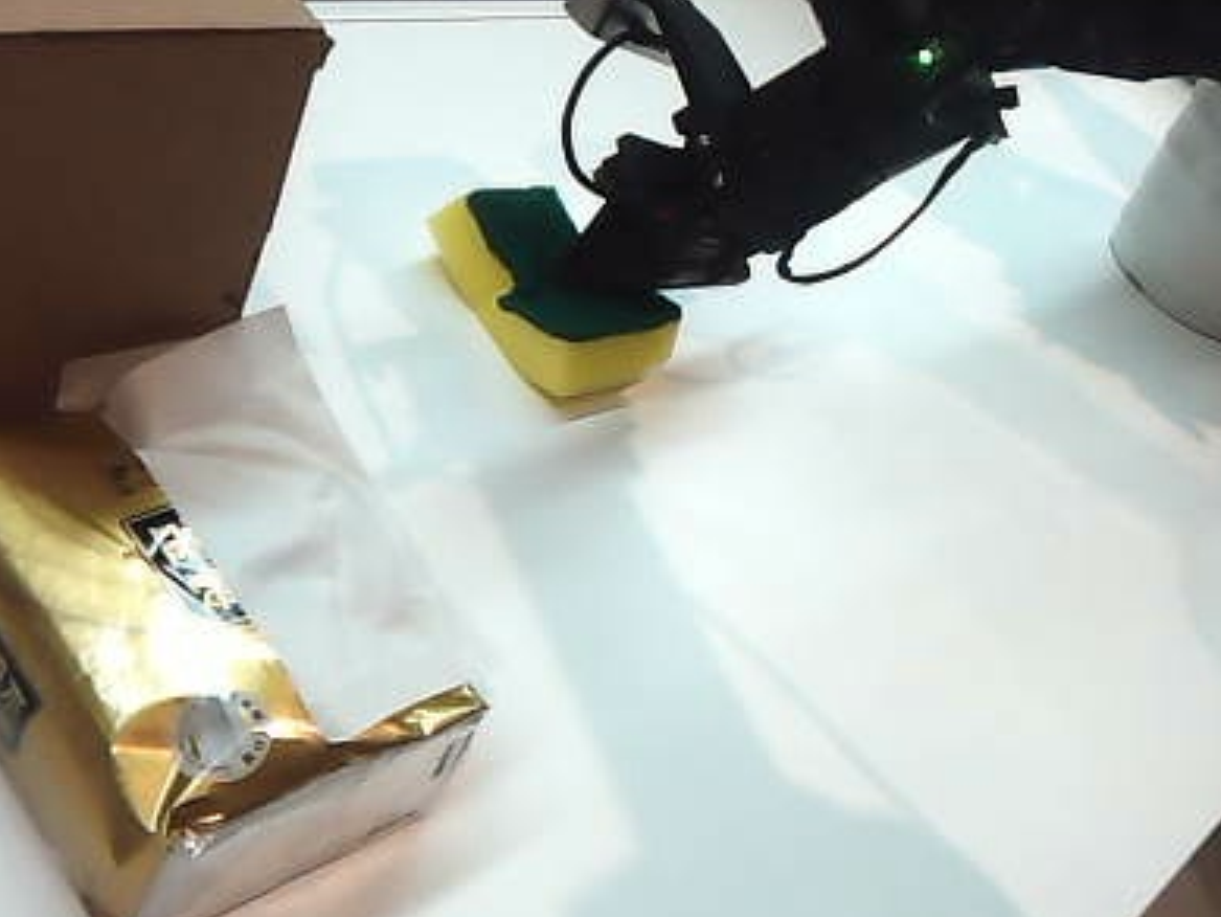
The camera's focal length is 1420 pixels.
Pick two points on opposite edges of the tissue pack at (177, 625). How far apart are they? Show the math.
True span ≈ 14.0 cm
Edges: (54, 418), (319, 863)
Span in the image = √((319 − 54)² + (863 − 418)²) = 518 px
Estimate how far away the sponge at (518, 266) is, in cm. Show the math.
True span ≈ 10.4 cm
Edges: (452, 205), (639, 377)
Span in the image = √((639 − 452)² + (377 − 205)²) = 254 px
Depth = focal length × true span ÷ span in the image = 1420 × 10.4 ÷ 254 = 58.1 cm
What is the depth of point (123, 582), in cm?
36.1
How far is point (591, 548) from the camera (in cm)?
54.3
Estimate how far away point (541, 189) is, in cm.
62.8
